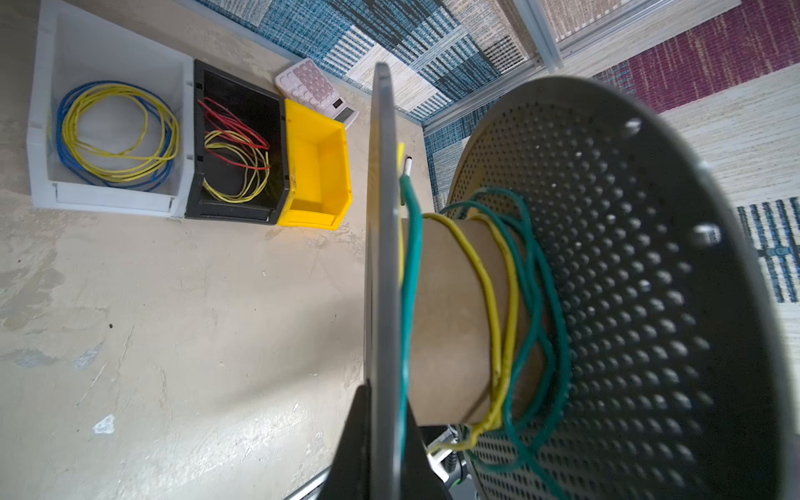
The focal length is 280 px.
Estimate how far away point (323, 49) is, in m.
0.60
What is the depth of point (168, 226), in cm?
36.5
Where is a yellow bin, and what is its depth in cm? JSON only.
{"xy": [321, 193], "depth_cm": 55.0}
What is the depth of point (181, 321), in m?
0.36
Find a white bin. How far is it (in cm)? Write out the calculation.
Position in the image: (87, 51)
Edge pixels: (106, 211), (119, 26)
Apparent size = √((119 - 106)² + (211 - 26)²) = 185 px
Physical size ≈ 18.7 cm
Distance = focal length · physical size / apparent size = 280 · 18.7 / 185 = 28.3 cm
